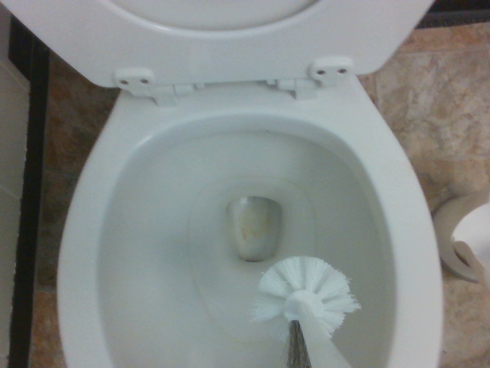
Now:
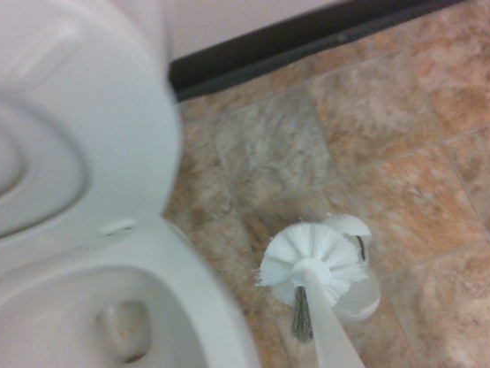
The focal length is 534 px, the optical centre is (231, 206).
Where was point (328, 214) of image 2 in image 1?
[484, 189]
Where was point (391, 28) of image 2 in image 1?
out of view
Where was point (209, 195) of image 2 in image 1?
hidden
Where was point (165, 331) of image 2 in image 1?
[295, 239]
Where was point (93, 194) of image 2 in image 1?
[335, 4]
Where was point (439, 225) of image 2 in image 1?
out of view
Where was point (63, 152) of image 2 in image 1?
out of view
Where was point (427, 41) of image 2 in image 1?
out of view
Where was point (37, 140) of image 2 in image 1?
out of view
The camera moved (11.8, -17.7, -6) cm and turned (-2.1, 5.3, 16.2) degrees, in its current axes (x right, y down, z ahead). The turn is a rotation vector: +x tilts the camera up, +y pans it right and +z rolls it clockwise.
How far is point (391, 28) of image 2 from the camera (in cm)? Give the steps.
Same point in image 1: out of view, so can't triangulate
Depth ≈ 101.8 cm
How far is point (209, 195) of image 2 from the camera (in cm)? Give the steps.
Same point in image 1: hidden, so can't triangulate
Depth ≈ 96.4 cm
